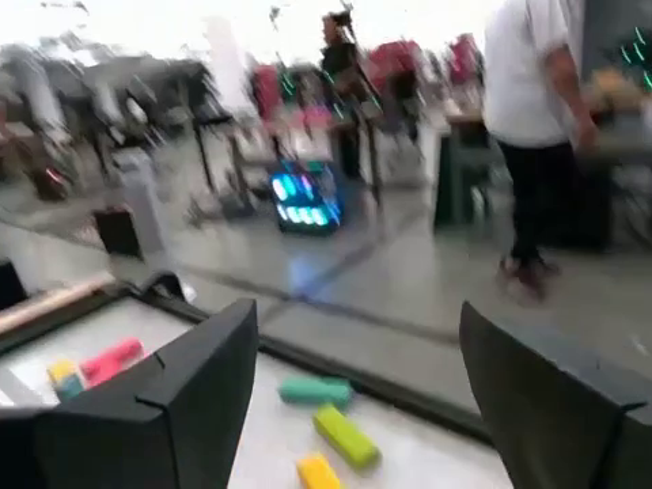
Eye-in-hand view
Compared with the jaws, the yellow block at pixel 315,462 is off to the left.
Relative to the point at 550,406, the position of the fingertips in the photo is higher.
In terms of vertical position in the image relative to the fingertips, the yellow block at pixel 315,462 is further down.
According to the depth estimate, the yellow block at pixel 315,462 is 379 millimeters from the camera.
